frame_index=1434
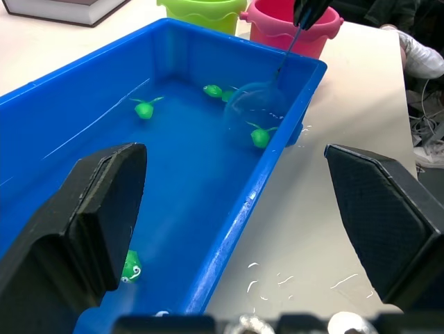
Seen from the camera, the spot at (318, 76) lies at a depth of 0.229 m.
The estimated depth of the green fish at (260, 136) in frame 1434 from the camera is 0.267 m.
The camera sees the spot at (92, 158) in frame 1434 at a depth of 0.071 m.
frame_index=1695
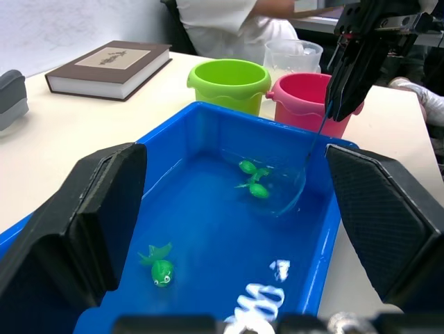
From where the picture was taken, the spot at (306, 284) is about 0.135 m away.
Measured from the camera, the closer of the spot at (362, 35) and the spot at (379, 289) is the spot at (379, 289).
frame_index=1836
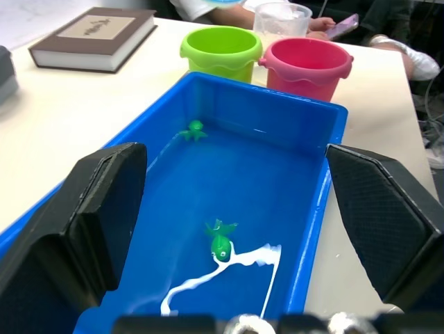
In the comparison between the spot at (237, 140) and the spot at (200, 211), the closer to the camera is the spot at (200, 211).
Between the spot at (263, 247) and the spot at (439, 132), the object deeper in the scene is the spot at (439, 132).
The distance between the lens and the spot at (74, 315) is 0.063 m.
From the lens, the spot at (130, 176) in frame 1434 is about 0.077 m away.
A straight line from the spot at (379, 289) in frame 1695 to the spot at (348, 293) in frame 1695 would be 0.154 m long.
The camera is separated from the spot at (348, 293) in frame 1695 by 0.199 m.
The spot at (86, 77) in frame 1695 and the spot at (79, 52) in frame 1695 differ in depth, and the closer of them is the spot at (86, 77) in frame 1695.
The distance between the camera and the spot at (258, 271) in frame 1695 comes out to 0.221 m.
